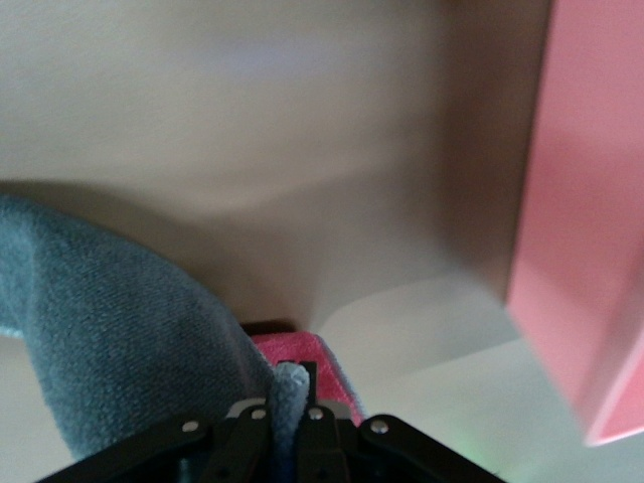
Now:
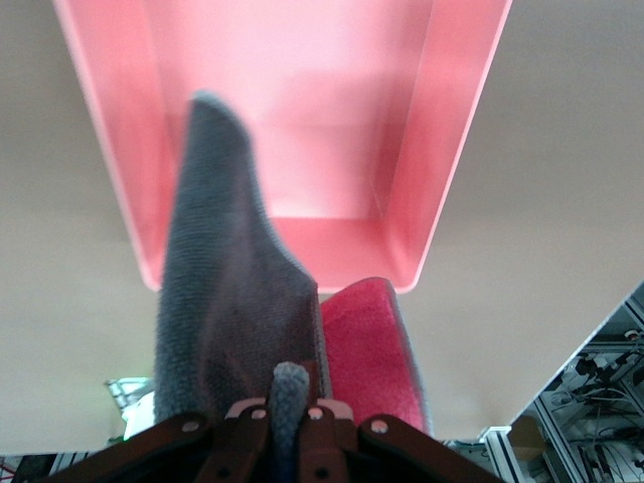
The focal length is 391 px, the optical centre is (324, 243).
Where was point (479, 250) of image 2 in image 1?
out of view
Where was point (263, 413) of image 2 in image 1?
on the gripper
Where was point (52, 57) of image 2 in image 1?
[399, 169]
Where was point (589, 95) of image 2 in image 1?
out of view
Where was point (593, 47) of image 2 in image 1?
out of view
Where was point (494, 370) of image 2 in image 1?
out of view
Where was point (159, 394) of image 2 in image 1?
on the gripper
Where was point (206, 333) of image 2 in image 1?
moved
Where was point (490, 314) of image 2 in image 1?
out of view
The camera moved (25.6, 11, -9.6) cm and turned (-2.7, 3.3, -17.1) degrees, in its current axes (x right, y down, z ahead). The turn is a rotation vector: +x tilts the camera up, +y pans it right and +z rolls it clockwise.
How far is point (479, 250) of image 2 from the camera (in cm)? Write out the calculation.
Match in image 1: out of view, so can't triangulate
Depth ≈ 47.8 cm
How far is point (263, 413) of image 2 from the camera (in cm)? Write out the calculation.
Match in image 1: it moves with the camera, so can't triangulate
Depth ≈ 11.7 cm
